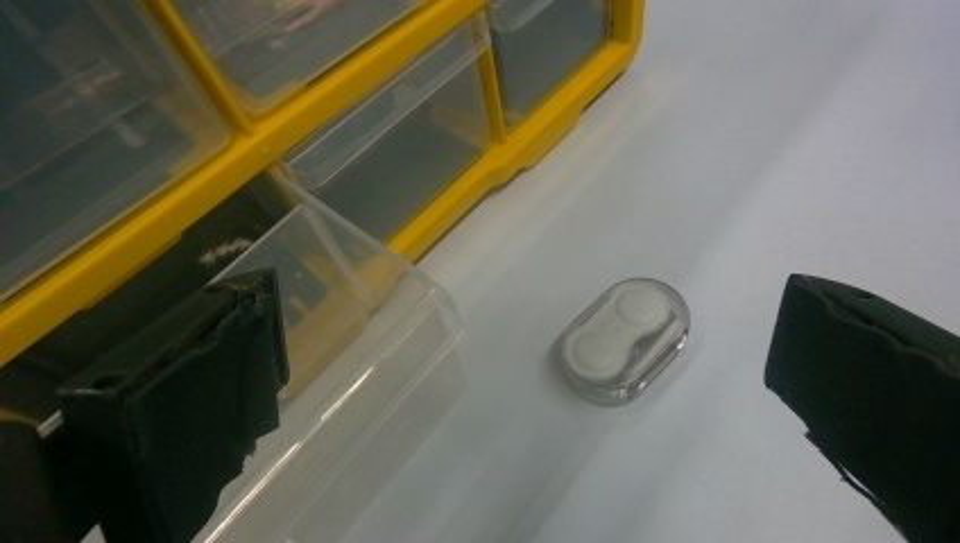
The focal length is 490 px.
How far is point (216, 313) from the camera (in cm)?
7.0
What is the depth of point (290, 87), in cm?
18.1
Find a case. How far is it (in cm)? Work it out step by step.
Position in the image: (621, 340)
Edges: (575, 388), (673, 291)
Span in pixels = sqrt((673 - 575)^2 + (388 - 291)^2) = 138 px
Real span ≈ 6.4 cm
Depth = focal length * real span / span in pixels = 490 * 6.4 / 138 = 22.7 cm
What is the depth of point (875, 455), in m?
0.068
